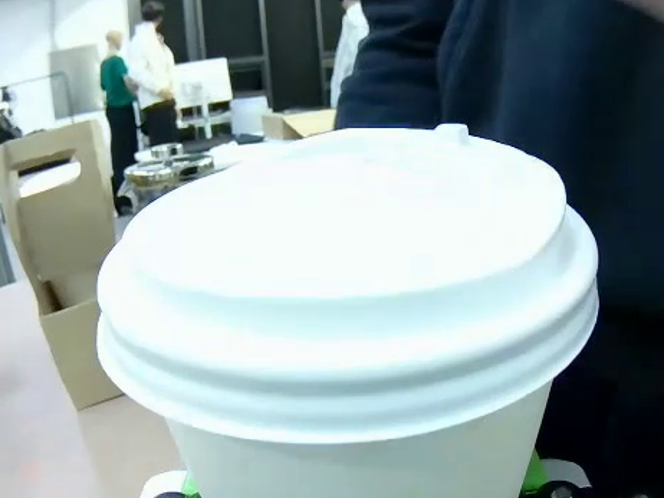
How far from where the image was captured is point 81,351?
1.279 feet

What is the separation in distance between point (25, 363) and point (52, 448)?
0.17 m

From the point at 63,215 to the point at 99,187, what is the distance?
42 millimetres

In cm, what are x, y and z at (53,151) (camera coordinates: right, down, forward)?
(-24.5, -8.9, 41.6)

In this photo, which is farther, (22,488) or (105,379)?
(105,379)

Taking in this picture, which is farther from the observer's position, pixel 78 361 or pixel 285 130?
pixel 285 130

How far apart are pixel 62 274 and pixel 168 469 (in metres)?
0.23

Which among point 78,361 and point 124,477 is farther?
point 78,361

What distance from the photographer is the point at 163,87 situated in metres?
3.84

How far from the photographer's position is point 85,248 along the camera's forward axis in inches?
18.16

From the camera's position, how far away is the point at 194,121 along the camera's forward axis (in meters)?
4.83

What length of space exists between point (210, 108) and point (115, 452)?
16.412 ft

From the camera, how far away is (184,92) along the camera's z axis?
4.59 meters

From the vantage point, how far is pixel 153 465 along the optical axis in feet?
1.09

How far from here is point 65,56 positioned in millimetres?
5230

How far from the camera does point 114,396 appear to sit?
0.41 metres

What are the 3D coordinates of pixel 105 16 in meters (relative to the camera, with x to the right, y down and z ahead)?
(-2.646, -2.762, 5.370)

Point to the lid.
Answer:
(342, 264)
